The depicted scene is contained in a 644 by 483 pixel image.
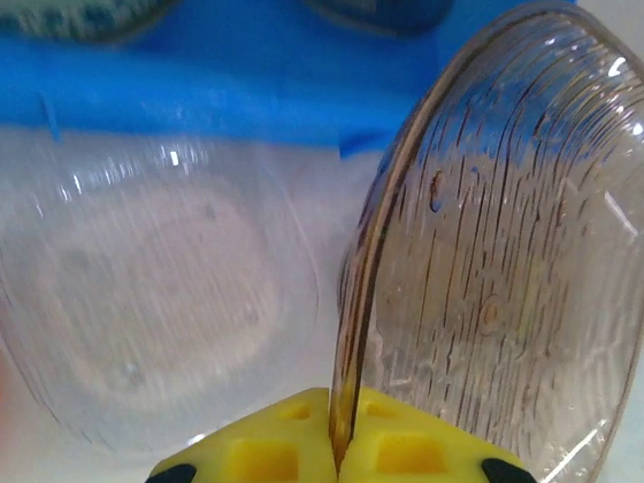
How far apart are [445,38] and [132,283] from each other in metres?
0.260

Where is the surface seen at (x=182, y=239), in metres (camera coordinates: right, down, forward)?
(-0.073, -0.001, 0.238)

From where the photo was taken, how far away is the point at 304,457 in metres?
0.066

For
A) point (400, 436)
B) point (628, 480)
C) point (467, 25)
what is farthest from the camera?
point (628, 480)

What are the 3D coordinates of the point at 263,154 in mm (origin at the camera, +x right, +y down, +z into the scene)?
(-34, -50, 263)

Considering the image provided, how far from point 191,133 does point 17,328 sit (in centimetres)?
12.1

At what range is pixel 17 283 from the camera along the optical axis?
20.3 cm

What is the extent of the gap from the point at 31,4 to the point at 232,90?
0.111 m

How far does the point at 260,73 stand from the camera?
0.857 ft

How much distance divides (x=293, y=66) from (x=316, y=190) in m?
0.075

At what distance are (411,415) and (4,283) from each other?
199 mm

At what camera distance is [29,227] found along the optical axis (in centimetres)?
20.7

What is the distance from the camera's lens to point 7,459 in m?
0.197

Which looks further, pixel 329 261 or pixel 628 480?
pixel 628 480

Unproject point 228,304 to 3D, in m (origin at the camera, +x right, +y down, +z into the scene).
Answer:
(-0.051, 0.034, 0.248)

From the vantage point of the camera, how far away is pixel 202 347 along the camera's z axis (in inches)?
9.43

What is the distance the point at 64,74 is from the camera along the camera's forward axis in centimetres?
13.1

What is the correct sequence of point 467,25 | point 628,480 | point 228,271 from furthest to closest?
point 628,480
point 467,25
point 228,271

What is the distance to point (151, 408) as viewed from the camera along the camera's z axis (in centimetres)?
22.6

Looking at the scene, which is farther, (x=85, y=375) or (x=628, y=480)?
(x=628, y=480)

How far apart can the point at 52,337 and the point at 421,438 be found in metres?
0.196

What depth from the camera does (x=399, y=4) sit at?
0.975 feet

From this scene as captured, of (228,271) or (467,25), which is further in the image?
(467,25)
